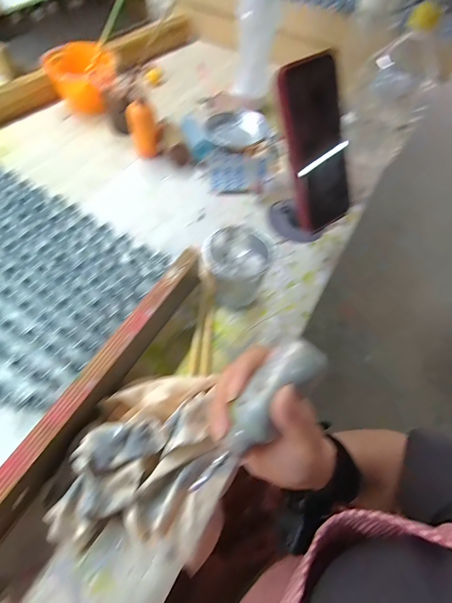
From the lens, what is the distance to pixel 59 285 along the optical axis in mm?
309

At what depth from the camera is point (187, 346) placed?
31.3 cm

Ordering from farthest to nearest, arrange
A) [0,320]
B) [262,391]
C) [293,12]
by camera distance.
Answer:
[293,12]
[0,320]
[262,391]

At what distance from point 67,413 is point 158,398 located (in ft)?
0.23

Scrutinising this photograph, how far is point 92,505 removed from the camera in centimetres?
21.4

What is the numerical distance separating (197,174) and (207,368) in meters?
0.30

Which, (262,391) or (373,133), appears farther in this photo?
(373,133)

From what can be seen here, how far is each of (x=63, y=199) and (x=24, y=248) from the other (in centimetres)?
8.0

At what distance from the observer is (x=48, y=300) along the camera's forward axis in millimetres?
300

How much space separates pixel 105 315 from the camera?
0.963 feet

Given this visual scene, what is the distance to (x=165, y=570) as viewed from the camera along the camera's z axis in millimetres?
222

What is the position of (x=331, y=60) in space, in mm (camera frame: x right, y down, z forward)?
(103, -235, 294)

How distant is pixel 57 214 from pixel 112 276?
0.12 meters

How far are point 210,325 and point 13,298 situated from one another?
19.8cm

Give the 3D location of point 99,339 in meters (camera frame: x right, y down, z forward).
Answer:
(-0.118, 0.036, 0.280)

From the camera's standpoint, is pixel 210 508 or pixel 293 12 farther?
pixel 293 12

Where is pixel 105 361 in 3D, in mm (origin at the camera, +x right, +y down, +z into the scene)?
(-103, 51, 256)

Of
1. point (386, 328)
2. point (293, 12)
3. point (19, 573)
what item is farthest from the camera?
point (386, 328)

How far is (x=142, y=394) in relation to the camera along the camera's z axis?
258 millimetres

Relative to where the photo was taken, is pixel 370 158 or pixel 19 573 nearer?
pixel 19 573

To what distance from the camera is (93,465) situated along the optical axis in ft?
0.75

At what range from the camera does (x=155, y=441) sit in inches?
9.68

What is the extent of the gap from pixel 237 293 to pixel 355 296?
1584 millimetres
